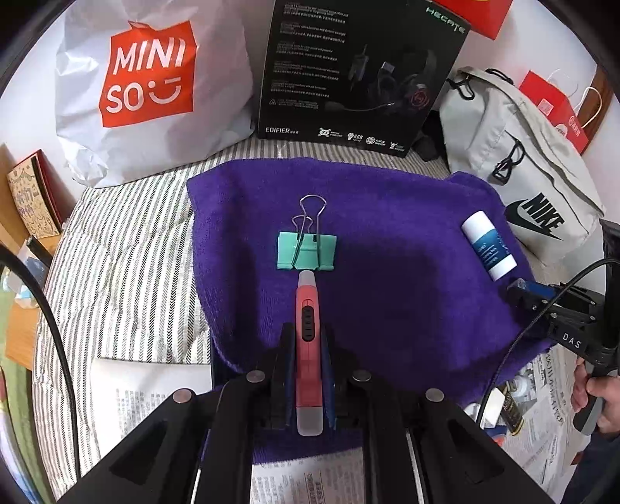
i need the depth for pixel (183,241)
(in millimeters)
177 millimeters.
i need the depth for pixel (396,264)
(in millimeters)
193 millimeters.
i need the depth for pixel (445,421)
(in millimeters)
50 millimeters.
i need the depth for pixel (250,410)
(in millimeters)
61 millimeters.
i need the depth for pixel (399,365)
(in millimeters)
152 millimeters.
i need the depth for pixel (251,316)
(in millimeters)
149 millimeters.
